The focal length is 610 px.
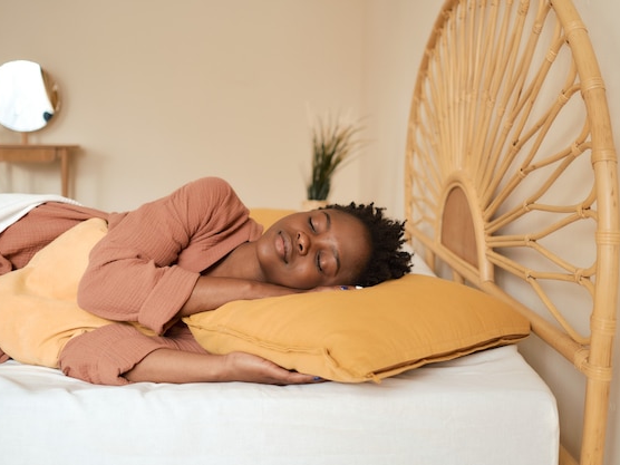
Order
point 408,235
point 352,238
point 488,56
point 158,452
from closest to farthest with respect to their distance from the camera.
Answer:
point 158,452 → point 352,238 → point 488,56 → point 408,235

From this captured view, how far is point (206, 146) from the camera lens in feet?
15.1

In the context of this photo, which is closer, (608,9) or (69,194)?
(608,9)

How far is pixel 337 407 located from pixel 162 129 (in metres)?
3.93

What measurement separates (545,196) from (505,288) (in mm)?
341

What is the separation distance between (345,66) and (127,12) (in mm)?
1663

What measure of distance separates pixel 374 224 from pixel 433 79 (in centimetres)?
94

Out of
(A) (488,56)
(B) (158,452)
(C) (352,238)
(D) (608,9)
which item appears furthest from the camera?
(A) (488,56)

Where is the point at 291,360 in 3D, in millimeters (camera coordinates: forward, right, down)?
(1027, -31, 215)

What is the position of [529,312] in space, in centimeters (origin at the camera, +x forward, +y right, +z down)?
(131, 47, 17)

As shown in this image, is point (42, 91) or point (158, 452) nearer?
point (158, 452)

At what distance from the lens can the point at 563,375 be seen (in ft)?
4.29

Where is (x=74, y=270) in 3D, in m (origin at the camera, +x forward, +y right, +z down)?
(1.41, -0.55, 0.09)

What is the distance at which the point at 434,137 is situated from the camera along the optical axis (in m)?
2.19

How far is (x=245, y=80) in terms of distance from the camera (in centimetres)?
461

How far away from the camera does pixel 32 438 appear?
944mm

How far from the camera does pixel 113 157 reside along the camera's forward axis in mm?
4575

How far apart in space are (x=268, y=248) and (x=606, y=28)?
31.7 inches

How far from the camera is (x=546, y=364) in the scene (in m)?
1.40

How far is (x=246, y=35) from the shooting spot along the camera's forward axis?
4.58m

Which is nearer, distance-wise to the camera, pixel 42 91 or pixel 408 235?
pixel 408 235

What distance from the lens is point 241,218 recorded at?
1593 mm

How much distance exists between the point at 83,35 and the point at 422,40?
2881 mm
